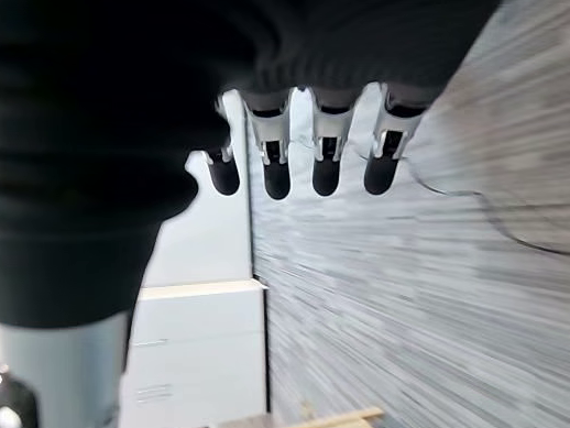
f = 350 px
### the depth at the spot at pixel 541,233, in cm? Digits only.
70.2

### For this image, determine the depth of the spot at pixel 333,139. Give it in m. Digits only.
0.158

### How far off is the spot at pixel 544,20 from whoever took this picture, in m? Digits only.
0.699

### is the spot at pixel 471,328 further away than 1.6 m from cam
No.

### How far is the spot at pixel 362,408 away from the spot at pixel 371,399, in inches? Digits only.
3.2

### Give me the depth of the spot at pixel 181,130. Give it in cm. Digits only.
7.1

